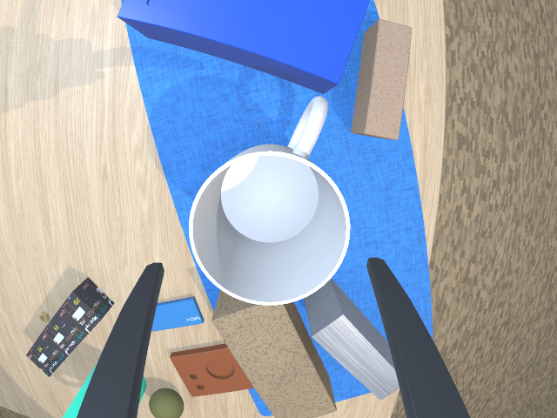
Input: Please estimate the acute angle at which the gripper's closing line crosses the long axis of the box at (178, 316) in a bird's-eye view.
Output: around 14°
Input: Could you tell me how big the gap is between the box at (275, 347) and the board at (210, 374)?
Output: around 8 mm
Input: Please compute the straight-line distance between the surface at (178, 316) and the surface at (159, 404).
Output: around 117 mm
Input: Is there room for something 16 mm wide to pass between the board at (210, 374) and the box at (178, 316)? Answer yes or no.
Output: yes
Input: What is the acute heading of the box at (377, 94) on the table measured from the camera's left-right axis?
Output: around 82°
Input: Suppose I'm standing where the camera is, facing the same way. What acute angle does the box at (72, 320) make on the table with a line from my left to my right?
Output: around 43°
